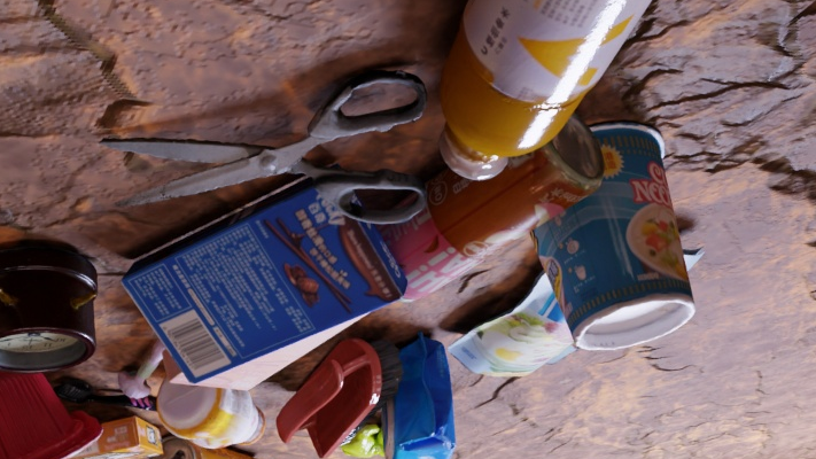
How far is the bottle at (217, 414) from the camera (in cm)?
84.6
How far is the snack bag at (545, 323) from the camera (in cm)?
80.2
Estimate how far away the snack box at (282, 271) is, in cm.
63.5
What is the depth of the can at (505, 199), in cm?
61.1
